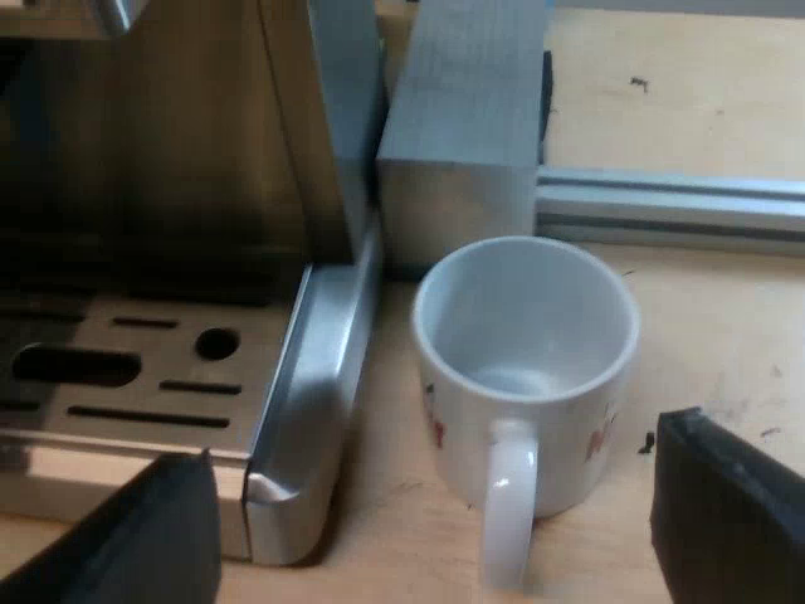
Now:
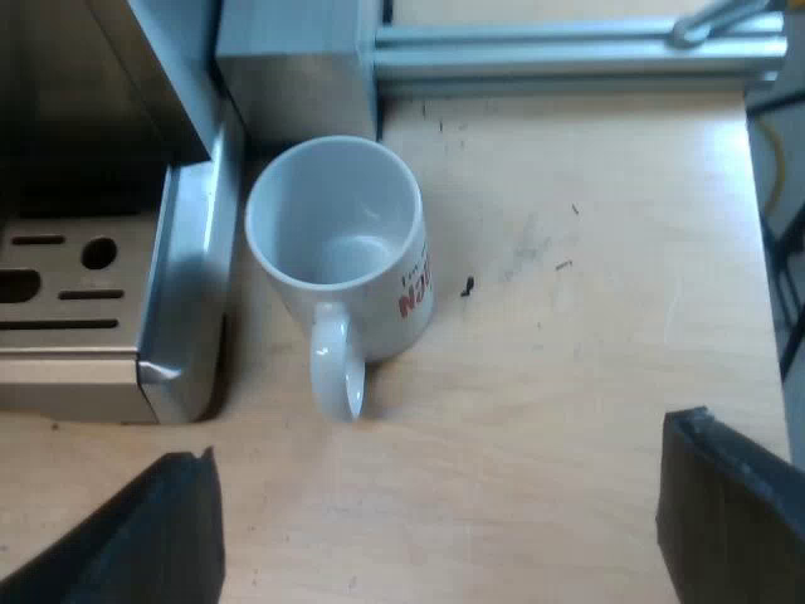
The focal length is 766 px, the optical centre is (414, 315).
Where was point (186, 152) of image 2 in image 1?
[329, 251]
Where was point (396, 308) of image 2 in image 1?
[585, 446]
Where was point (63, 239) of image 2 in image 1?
[175, 324]
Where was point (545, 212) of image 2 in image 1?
[737, 369]
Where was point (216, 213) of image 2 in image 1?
[354, 316]
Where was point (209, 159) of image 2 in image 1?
[353, 262]
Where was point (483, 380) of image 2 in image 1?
hidden
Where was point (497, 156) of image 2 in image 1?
[673, 302]
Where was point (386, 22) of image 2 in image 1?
[543, 165]
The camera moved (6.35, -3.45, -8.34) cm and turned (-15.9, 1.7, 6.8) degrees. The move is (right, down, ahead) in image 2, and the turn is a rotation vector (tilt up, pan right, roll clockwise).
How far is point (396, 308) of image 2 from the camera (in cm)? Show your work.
In image 1: (585, 446)
Lens distortion: small
With the camera's turn undone = (585, 446) rotated by (15.9, -1.7, -6.8) degrees = (562, 213)
Shift in x = 562 - 396 = 166 px
Pixels from centre = 562 - 414 = 148 px
Depth = (focal length * move right - pixels from centre * move ahead) / shift = (766 * 6.35 - 148 * (-8.34)) / 166 = (4864.1 - (-1234.32)) / 166 = 6098.42 / 166 = 36.7 cm
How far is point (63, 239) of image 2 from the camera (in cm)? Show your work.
In image 1: (175, 324)
Lens distortion: small
With the camera's turn undone = (175, 324) rotated by (15.9, -1.7, -6.8) degrees = (132, 138)
Shift in y = 138 - 239 = -101 px
Pixels from centre = 138 - 315 = -177 px
Depth = (focal length * move down - pixels from centre * move ahead) / shift = (766 * (-3.45) - (-177) * (-8.34)) / (-101) = (-2642.7 - 1476.18) / (-101) = -4118.88 / (-101) = 40.8 cm
